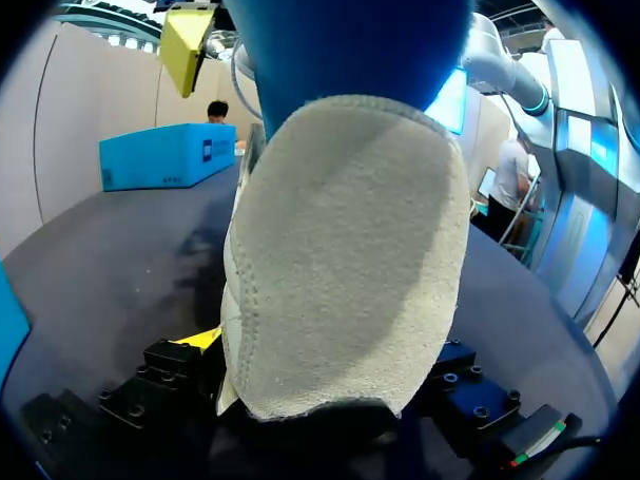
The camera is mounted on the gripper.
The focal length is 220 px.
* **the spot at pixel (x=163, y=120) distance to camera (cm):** 171.4
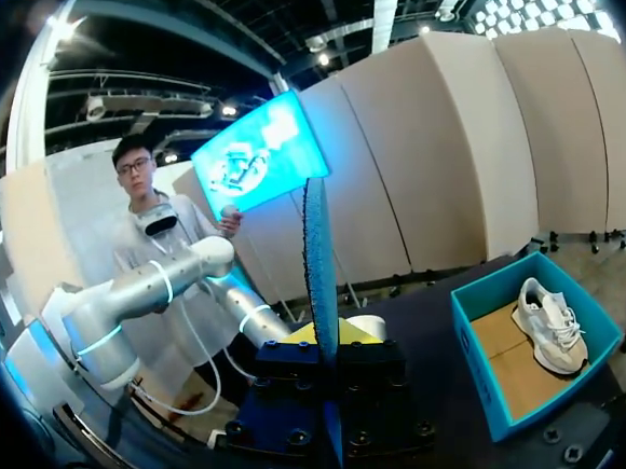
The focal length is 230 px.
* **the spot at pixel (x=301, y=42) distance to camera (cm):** 380.6
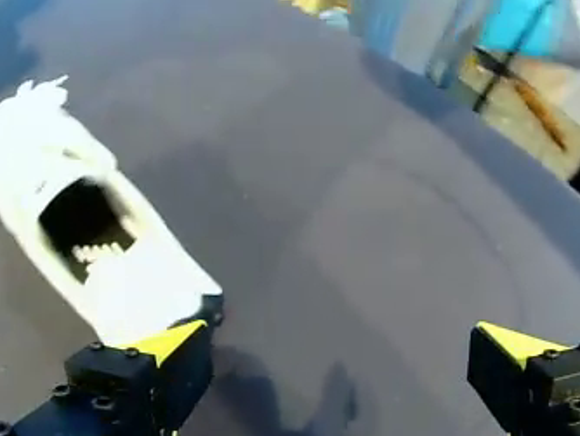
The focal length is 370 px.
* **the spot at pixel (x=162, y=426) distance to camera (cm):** 7.6
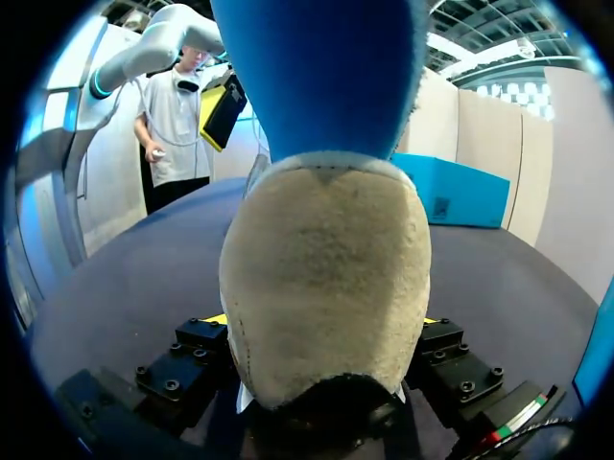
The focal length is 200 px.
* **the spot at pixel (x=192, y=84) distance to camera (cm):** 68.3
